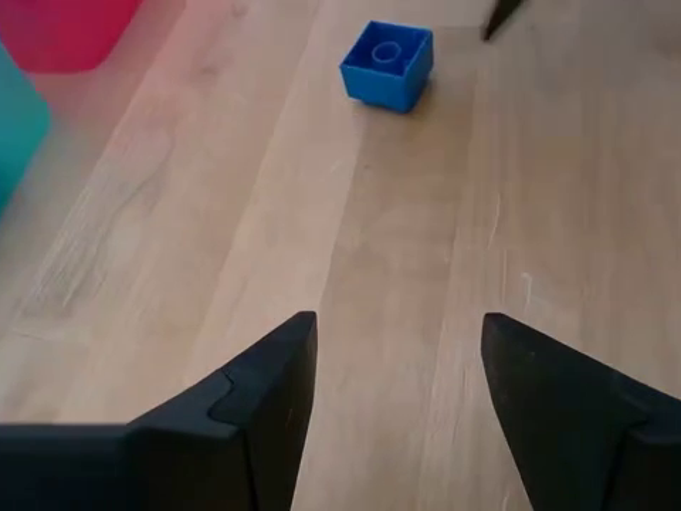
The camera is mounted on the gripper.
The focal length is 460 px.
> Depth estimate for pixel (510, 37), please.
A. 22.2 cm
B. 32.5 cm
A
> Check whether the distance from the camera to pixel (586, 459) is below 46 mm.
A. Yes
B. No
B
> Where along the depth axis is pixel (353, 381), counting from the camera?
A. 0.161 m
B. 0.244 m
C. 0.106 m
A
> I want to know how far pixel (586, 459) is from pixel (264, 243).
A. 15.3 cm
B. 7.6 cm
A
